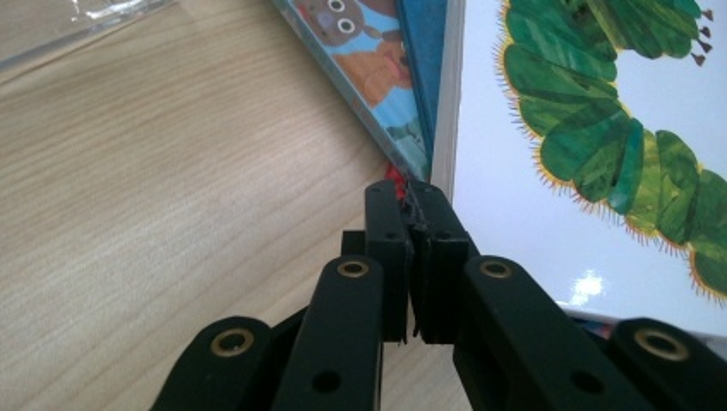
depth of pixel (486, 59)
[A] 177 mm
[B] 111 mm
B
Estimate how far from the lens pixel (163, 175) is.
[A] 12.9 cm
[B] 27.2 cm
A
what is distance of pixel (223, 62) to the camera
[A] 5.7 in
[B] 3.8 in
A
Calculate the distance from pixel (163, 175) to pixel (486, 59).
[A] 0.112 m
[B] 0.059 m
A
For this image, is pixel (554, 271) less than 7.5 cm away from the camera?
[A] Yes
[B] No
B
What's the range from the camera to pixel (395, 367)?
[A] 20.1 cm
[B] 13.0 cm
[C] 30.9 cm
B
